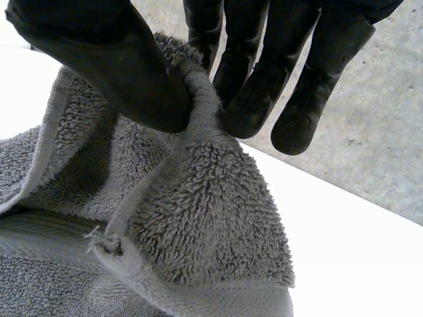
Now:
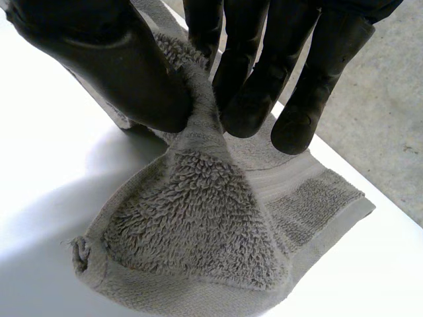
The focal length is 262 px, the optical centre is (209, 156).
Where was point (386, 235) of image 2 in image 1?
[360, 237]
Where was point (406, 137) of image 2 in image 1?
[346, 132]
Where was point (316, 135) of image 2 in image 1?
[265, 154]
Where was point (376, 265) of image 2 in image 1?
[357, 277]
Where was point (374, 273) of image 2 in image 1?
[357, 288]
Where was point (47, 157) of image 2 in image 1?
out of view
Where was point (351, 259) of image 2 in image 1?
[330, 283]
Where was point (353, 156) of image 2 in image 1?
[306, 164]
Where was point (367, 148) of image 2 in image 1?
[315, 152]
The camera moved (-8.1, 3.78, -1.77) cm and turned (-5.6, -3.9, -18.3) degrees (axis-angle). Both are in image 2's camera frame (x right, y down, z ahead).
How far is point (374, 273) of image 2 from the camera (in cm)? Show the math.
In image 1: (357, 288)
Lens distortion: small
Without the rotation = (357, 288) rotated by (5.6, 3.9, 18.3) degrees = (328, 303)
Parallax in x = 328 - 374 = -46 px
Pixels from centre = 328 - 209 = 119 px
Depth = (focal length * move right - pixels from centre * move ahead) / parallax = (262 * (-8.1) - 119 * (-1.77)) / (-46) = (-2122.2 - (-210.63)) / (-46) = -1911.57 / (-46) = 41.6 cm
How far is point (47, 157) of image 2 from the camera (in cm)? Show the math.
In image 1: out of view, so can't triangulate
Estimated depth: about 27.1 cm
